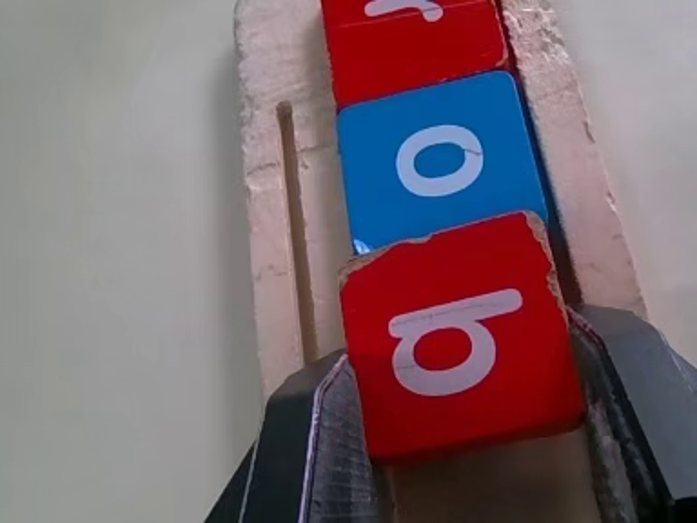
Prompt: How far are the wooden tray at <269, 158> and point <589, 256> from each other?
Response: 2.3 inches

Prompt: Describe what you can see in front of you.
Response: A light wooden holder with a slot along one side contains a row of letter blocks, two red and one blue, with white letters on them. The nearest red block sits between your two dark gripper fingers. The holder rests on a plain, pale surface.

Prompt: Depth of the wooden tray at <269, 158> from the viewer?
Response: 5.1 inches

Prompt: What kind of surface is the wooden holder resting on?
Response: A plain, off-white surface

